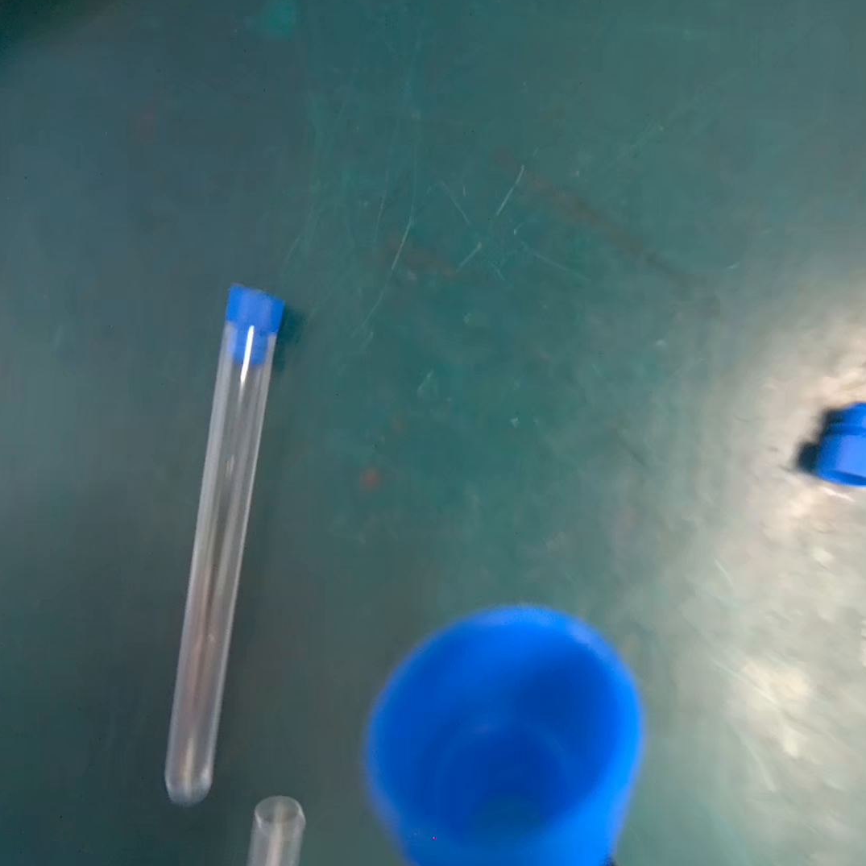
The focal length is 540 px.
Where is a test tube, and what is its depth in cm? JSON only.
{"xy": [253, 315], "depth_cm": 16.7}
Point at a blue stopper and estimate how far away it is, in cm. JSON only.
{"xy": [855, 442], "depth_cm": 14.9}
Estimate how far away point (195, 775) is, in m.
0.188
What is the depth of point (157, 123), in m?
0.173
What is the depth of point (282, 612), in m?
0.180
